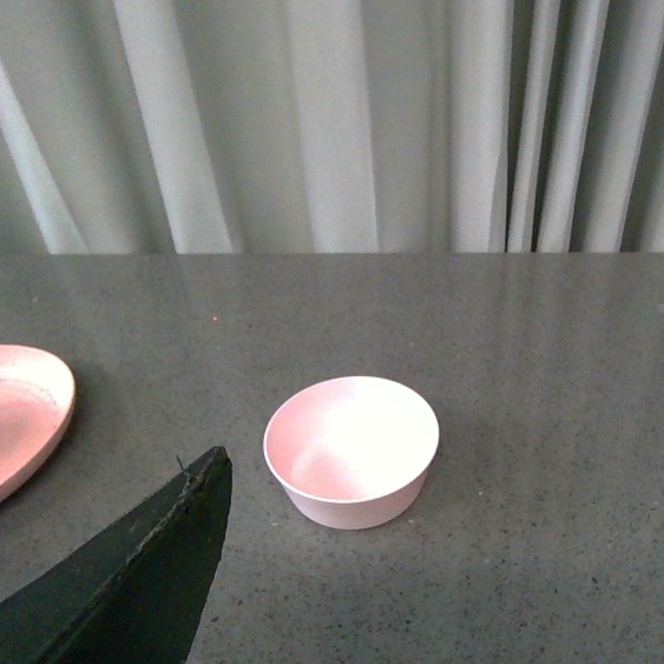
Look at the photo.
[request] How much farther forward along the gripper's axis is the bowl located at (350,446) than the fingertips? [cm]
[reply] About 26.0 cm
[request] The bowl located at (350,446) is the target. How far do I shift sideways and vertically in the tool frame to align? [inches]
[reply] 2.3 in to the left, then 8.8 in down
